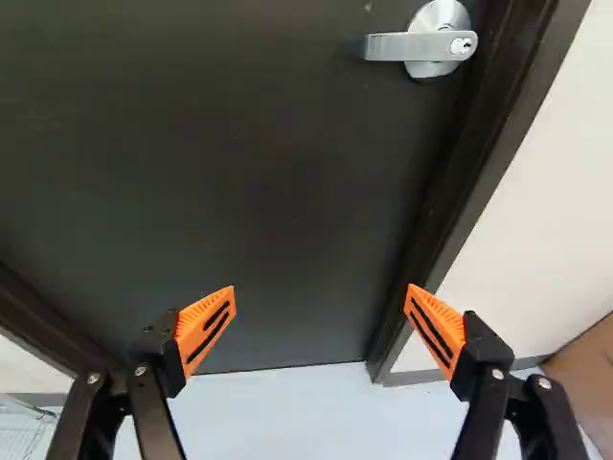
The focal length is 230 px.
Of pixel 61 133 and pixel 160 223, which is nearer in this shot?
pixel 61 133

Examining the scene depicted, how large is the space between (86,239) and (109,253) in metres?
0.049

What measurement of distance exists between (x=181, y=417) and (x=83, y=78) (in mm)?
1031

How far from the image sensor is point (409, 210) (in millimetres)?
480

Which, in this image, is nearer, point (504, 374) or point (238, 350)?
point (504, 374)

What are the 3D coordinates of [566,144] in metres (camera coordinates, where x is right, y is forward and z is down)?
(0.395, 0.344, -0.151)

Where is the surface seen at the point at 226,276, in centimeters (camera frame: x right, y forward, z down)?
(-22.1, 57.4, 9.0)

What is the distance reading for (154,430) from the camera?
82 millimetres

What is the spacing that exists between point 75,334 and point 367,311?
0.869 metres

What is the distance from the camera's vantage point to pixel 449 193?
1.295 feet

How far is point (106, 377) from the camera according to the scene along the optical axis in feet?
0.344

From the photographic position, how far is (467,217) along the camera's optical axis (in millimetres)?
378

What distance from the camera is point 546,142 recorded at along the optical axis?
0.343 m

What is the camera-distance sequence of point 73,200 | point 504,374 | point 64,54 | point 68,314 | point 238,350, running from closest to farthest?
1. point 504,374
2. point 64,54
3. point 73,200
4. point 68,314
5. point 238,350

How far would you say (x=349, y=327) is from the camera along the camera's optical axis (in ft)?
2.554

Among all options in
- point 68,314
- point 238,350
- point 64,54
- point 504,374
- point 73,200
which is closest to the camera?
point 504,374

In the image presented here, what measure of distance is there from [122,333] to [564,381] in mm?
1534

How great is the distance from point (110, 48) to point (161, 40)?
6.9cm

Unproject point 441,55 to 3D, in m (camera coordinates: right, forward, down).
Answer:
(0.142, 0.252, -0.208)

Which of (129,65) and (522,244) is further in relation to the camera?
(522,244)

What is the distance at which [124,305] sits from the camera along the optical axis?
2.034ft

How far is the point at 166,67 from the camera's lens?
0.297 meters

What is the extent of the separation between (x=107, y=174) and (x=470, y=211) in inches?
24.28
